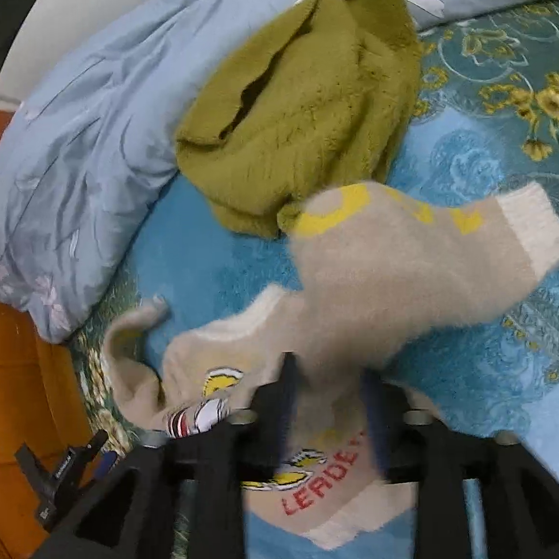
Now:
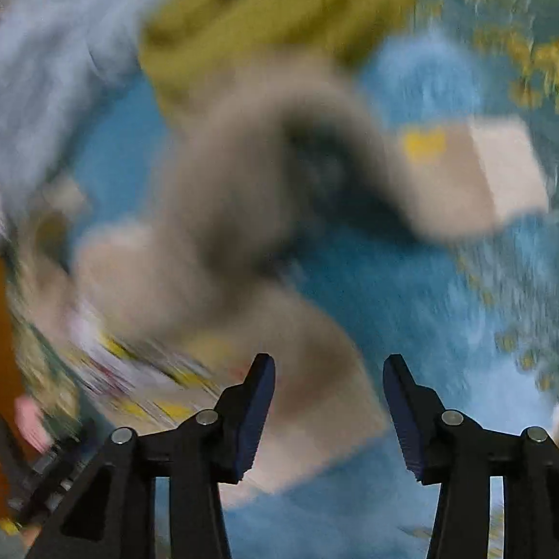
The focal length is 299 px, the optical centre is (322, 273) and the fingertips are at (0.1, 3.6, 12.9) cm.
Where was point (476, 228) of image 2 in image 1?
[519, 292]
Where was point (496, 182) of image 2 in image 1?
[529, 248]
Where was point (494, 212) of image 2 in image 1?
[532, 275]
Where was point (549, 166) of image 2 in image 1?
out of view
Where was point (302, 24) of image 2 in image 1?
[339, 136]
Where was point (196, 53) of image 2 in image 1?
[236, 157]
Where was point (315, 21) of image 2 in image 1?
[349, 130]
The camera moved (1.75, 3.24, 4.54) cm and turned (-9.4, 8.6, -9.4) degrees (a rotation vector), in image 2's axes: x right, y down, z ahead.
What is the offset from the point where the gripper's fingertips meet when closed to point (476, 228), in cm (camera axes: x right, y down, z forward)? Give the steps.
Match in image 1: (519, 292)
Lens distortion: too large to triangulate
Estimated depth ≈ 19.9 cm
Right of the camera ≈ 11.4 cm
Down from the camera ≈ -3.3 cm
Offset = (right, down, depth) - fingertips = (11.4, -3.3, 19.9) - (0.1, 3.6, 12.9) = (11.3, -6.9, 7.0) cm
Is that point where the fingertips would close? no
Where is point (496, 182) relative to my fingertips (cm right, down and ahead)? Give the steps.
Match in image 1: (529, 248)
Lens distortion: too large to triangulate
Estimated depth ≈ 19.8 cm
Right of the camera ≈ 13.6 cm
Down from the camera ≈ -7.2 cm
Offset = (right, down, depth) - fingertips = (13.6, -7.2, 19.8) - (0.1, 3.6, 12.9) = (13.5, -10.8, 6.9) cm
Is that point where the fingertips would close? no
